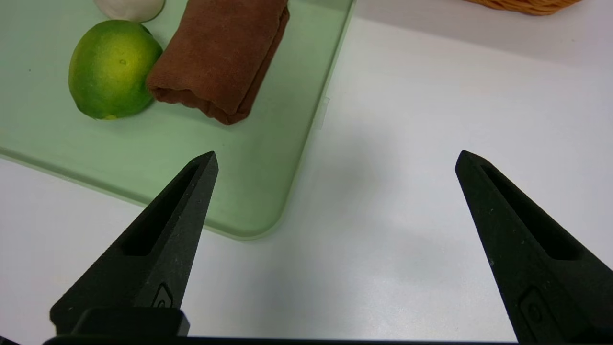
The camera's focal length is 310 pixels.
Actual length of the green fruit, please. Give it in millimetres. Approximately 79mm
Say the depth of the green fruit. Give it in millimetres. Approximately 234mm
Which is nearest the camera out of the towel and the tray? The towel
